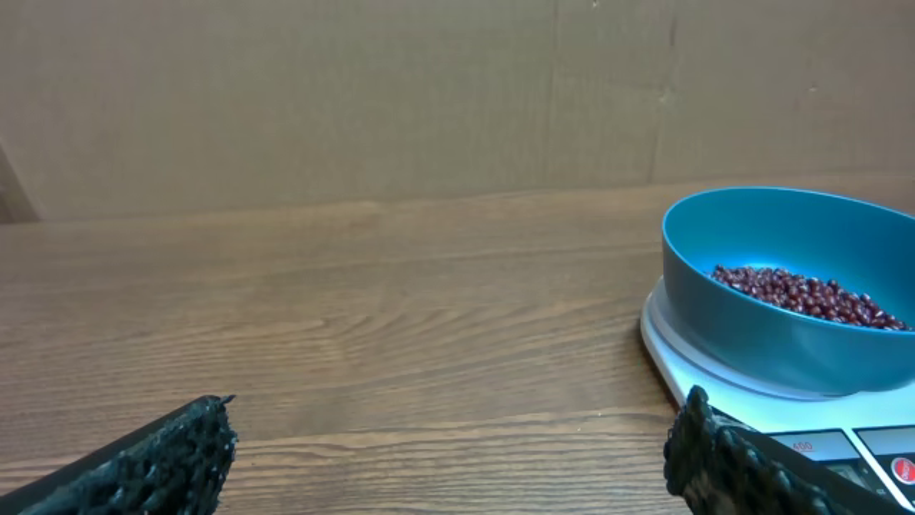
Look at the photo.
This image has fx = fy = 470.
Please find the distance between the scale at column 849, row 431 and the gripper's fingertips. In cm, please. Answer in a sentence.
From the end effector fingertips to the scale at column 849, row 431 it is 28.1 cm.
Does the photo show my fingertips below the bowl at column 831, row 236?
Yes.
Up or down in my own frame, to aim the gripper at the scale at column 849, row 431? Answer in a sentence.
To aim directly at the scale at column 849, row 431, the end effector must shift, in its own frame, down.
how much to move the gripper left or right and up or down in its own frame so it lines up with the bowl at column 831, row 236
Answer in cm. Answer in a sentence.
In gripper coordinates, pointing the fingers straight at the bowl at column 831, row 236 calls for a shift of 26.4 cm to the right and 5.7 cm down.
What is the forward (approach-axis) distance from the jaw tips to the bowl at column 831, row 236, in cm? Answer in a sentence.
Along where the gripper points, the separation between its tips and the bowl at column 831, row 236 is 23.0 cm.
